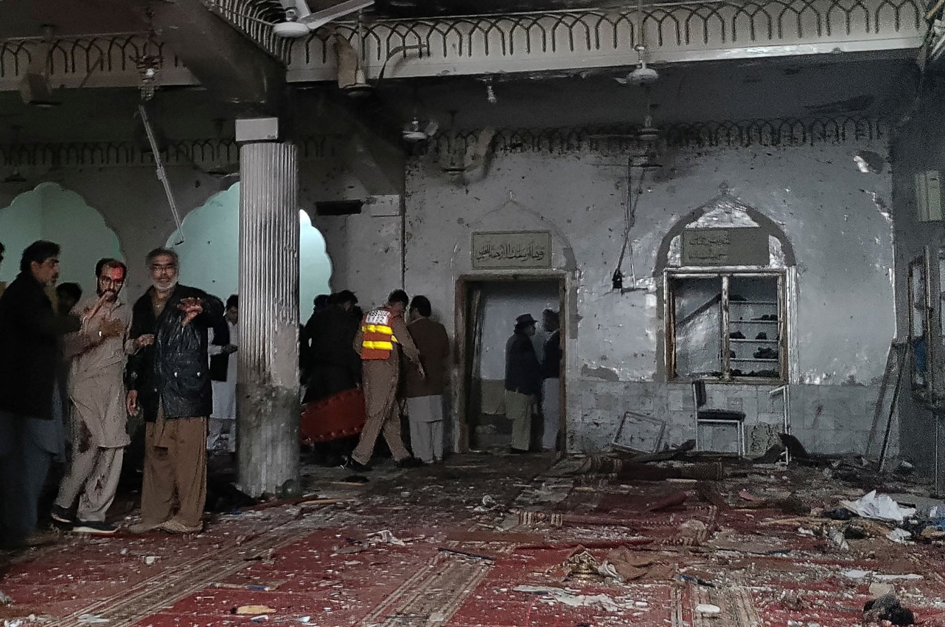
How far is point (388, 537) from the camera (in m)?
4.71
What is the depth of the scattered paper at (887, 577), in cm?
391.8
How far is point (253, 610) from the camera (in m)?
3.40
